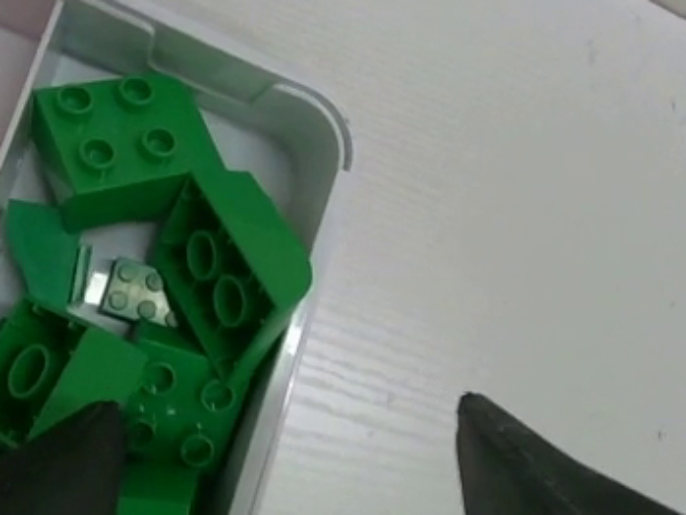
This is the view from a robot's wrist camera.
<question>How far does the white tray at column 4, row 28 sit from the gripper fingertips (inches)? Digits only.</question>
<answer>5.6</answer>
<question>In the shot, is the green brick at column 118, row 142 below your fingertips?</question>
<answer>no</answer>
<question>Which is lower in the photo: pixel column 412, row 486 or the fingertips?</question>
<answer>pixel column 412, row 486</answer>
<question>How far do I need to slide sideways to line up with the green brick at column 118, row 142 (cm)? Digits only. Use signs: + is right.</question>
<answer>-4.4</answer>
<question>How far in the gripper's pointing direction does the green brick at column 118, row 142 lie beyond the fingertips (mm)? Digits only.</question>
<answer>77</answer>
